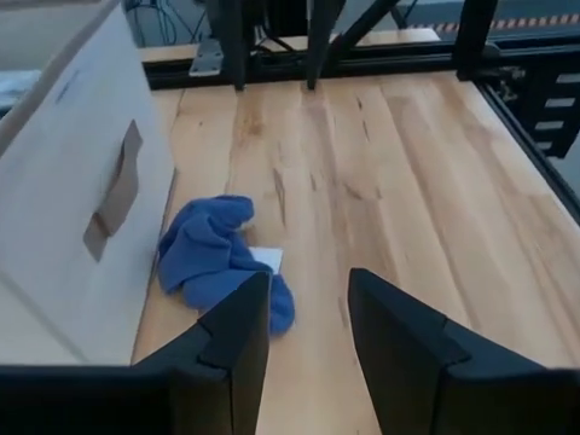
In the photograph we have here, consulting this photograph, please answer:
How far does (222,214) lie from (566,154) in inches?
29.95

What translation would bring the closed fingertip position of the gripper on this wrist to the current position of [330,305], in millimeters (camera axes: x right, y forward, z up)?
(30, 252, -60)

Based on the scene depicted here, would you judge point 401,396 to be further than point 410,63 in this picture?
No

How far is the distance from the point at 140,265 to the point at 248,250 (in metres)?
0.103

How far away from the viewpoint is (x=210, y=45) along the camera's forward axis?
777 mm

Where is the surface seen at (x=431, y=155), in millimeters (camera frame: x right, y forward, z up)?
(185, 517, 81)

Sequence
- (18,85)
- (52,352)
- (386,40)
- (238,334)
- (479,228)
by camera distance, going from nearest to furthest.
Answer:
1. (238,334)
2. (52,352)
3. (18,85)
4. (479,228)
5. (386,40)

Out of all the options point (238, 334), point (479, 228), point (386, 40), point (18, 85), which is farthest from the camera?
point (386, 40)

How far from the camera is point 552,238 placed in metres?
0.406

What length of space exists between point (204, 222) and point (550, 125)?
724 millimetres

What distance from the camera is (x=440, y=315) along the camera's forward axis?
0.076 meters

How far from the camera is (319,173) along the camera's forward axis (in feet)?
1.644

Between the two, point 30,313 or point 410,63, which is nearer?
point 30,313

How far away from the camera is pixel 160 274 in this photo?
37.8 centimetres

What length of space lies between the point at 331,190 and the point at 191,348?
42.3 cm

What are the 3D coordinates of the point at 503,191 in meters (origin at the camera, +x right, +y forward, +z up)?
(0.248, 0.461, 0.030)

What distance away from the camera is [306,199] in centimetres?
46.6

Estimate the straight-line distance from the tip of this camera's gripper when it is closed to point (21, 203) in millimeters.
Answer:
178

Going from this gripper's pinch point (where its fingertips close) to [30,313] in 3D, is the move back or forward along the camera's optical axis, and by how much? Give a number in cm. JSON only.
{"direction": "forward", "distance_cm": 9.8}

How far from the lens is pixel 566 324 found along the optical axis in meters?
0.337

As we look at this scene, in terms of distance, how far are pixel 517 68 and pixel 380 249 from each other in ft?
1.686

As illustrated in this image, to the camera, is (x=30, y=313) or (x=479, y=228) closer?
(x=30, y=313)

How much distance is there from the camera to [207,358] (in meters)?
0.060

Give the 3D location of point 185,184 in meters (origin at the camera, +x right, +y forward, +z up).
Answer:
(-0.134, 0.498, 0.042)

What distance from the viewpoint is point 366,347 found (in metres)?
0.092

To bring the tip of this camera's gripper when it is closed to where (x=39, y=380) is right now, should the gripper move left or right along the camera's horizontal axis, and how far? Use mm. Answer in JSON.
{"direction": "left", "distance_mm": 29}

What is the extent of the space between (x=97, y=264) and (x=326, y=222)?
241mm
